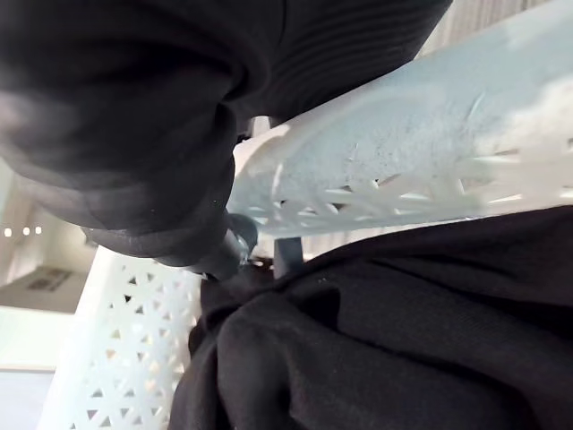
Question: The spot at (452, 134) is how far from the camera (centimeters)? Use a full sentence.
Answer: In camera coordinates, the spot at (452, 134) has a depth of 6.9cm.

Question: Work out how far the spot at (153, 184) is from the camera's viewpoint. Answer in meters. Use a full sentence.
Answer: The distance from the camera to the spot at (153, 184) is 0.056m.

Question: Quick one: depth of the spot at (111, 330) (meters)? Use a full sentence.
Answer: The spot at (111, 330) is at a depth of 0.159m.

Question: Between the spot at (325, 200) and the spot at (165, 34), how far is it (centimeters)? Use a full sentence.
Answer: The actual distance between the spot at (165, 34) and the spot at (325, 200) is close to 6.9cm.

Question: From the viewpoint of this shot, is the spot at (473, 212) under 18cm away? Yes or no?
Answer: yes

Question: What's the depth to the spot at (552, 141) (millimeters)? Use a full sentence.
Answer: In camera coordinates, the spot at (552, 141) has a depth of 60mm.

